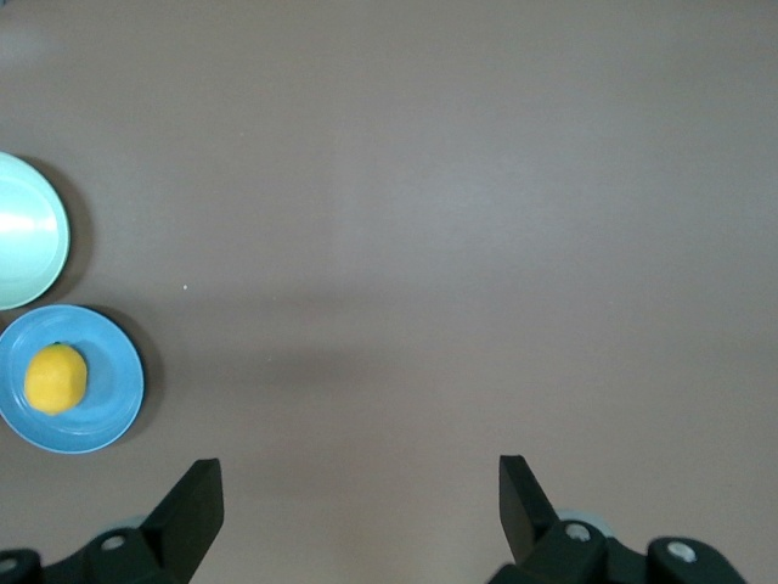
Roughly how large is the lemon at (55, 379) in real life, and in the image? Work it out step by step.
True size ~ 8.7 cm
Opposite edges: (45, 413), (67, 346)
Size in pixels = sqrt((67 - 45)**2 + (413 - 346)**2) = 71 px
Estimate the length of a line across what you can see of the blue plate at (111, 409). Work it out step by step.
True size ~ 20.0 cm
Opposite edges: (72, 305), (72, 453)
Size in pixels = 453 - 305 = 148 px
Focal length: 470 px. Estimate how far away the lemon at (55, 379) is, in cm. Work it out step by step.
Distance = focal length * true size / size in pixels = 470 * 8.7 / 71 = 57.6 cm
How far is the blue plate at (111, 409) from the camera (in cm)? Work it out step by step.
Distance = focal length * true size / size in pixels = 470 * 20.0 / 148 = 63.5 cm
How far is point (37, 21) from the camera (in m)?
0.58
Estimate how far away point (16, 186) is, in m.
0.59
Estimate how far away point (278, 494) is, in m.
0.66
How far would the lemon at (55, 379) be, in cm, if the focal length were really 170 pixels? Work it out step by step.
Distance = focal length * true size / size in pixels = 170 * 8.7 / 71 = 20.8 cm
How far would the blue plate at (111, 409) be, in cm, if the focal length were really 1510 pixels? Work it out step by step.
Distance = focal length * true size / size in pixels = 1510 * 20.0 / 148 = 204.1 cm
